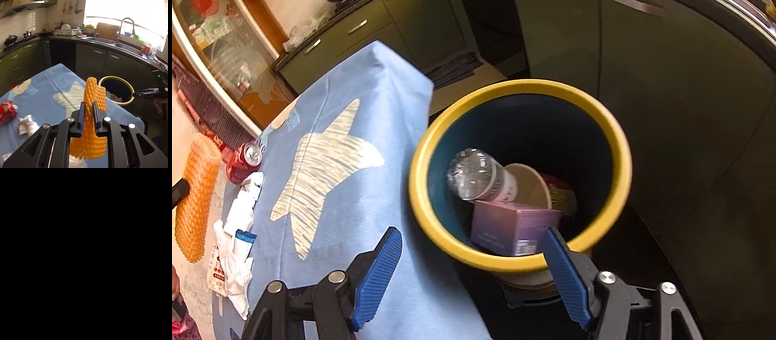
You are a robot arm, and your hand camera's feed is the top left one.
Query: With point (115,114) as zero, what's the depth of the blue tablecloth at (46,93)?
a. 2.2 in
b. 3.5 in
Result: a
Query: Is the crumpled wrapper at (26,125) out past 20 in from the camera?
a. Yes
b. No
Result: b
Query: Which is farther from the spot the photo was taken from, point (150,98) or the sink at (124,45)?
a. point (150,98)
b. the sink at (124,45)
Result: b
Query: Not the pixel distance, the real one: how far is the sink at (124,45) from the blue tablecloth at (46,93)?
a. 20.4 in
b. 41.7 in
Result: b
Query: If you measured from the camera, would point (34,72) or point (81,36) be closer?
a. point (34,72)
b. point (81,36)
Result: b
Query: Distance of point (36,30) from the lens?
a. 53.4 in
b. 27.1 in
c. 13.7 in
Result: a
